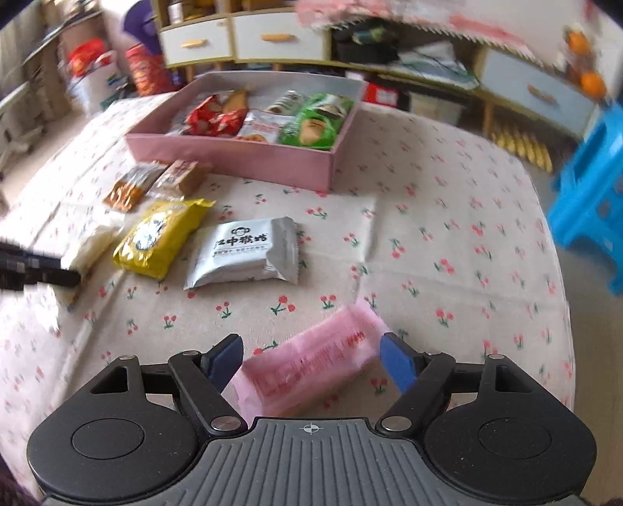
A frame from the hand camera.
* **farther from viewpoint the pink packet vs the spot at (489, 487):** the pink packet
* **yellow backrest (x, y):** not in frame
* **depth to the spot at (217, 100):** 30.3 centimeters
